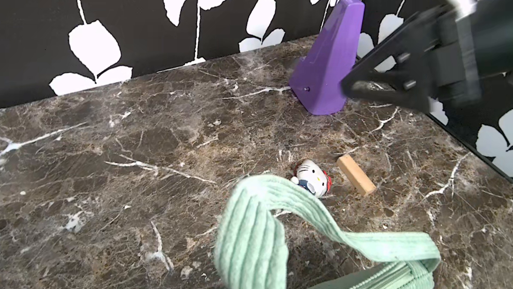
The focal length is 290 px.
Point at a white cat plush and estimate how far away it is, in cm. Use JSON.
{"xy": [312, 178], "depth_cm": 44.4}
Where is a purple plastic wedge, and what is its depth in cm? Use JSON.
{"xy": [321, 70], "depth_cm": 55.0}
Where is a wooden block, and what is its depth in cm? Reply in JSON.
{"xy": [347, 164], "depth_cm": 51.4}
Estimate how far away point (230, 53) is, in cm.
69.7
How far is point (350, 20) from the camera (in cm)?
49.9
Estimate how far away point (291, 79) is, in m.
0.633
